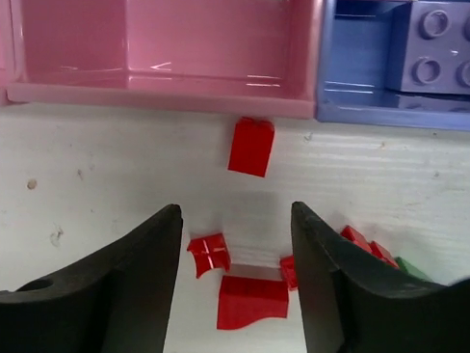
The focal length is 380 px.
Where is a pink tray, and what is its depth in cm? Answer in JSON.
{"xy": [165, 31], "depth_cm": 15.5}
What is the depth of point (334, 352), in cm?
7.4
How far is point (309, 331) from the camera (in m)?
0.104
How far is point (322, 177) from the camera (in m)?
0.170
